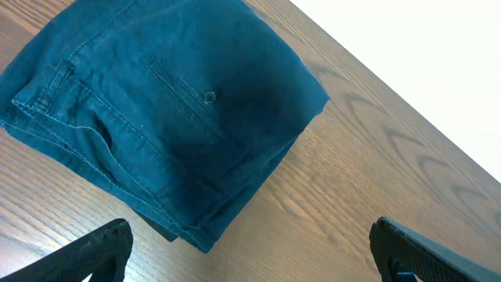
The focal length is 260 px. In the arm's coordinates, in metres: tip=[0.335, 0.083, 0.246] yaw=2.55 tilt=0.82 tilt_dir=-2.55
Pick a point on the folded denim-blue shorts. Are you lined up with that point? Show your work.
Folded denim-blue shorts: at (173, 110)
Where the gripper would land if it went straight down: (183, 222)
Error right in the image ≈ -0.021 m
Error up in the image ≈ 0.110 m
Image right, in the arm's axes = (cos(yaw), sin(yaw)) = (cos(2.55), sin(2.55)) = (-0.830, 0.558)
Image up, in the arm's axes = (-sin(yaw), cos(yaw)) = (-0.558, -0.830)
Move = error right × image right + error up × image up = -0.021 × (-0.830, 0.558) + 0.110 × (-0.558, -0.830) = (-0.044, -0.103) m
New position = tip + move = (0.335, 0.083) + (-0.044, -0.103) = (0.291, -0.020) m
Distance to move = √((-0.044)² + (-0.103)²) = 0.112 m
Lined up (within 0.02 m)? 0.112 ≥ 0.02, so no
